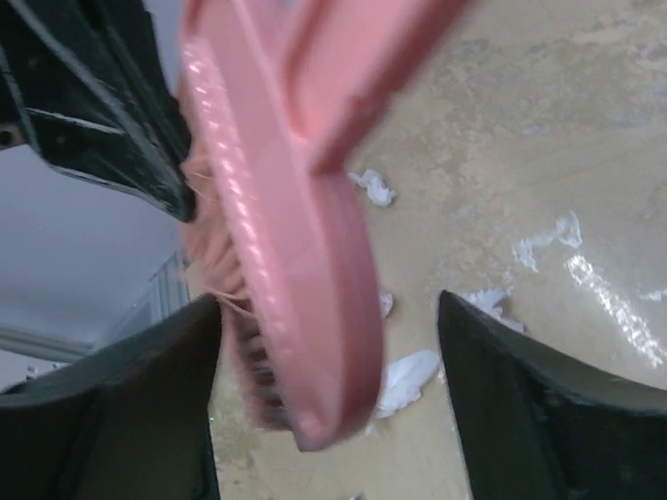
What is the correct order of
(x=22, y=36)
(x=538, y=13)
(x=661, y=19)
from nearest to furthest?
(x=22, y=36)
(x=661, y=19)
(x=538, y=13)

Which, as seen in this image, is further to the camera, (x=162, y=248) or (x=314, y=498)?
(x=162, y=248)

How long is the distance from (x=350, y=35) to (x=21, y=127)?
0.17m

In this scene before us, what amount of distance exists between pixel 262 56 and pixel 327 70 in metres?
0.02

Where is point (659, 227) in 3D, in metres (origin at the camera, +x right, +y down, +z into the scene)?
(0.238, -0.016, 0.330)

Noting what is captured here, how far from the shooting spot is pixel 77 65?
14.5 centimetres

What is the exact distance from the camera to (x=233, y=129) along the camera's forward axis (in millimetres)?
118

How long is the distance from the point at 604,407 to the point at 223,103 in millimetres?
106

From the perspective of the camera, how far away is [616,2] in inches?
16.58

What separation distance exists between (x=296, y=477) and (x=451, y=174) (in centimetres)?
34.3

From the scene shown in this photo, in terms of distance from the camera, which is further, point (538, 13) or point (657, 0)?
point (538, 13)

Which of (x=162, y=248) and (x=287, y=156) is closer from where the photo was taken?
(x=287, y=156)

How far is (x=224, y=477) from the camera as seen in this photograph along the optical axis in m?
0.52

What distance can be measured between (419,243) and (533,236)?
0.370 feet

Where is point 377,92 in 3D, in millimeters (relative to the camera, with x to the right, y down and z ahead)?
(7, -26, 76)

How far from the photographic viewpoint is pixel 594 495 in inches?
2.52

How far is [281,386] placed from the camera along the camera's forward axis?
114mm

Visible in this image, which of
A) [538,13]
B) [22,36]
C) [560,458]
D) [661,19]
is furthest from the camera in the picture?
[538,13]

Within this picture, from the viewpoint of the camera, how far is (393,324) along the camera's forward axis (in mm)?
449

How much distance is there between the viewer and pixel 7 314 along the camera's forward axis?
2.484 ft

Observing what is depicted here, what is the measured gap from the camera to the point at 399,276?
1.528 feet

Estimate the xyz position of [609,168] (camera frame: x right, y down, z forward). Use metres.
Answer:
(0.224, -0.067, 0.369)
